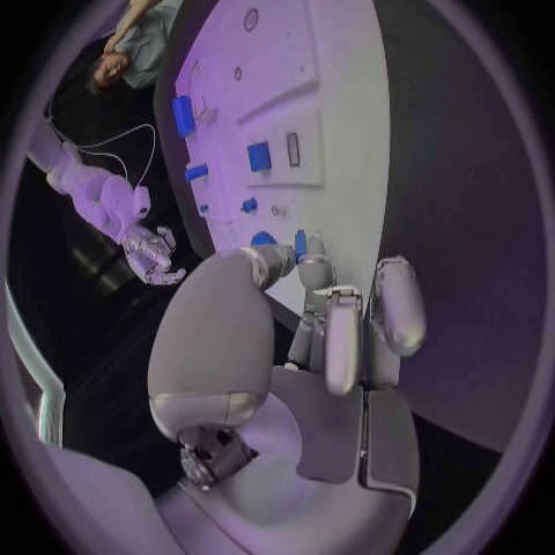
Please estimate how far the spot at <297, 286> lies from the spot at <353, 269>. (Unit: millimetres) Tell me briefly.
Best guess: 91 millimetres.

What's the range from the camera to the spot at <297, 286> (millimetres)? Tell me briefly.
It's about 221 millimetres away.

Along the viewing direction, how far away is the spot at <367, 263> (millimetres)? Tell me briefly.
About 130 millimetres.

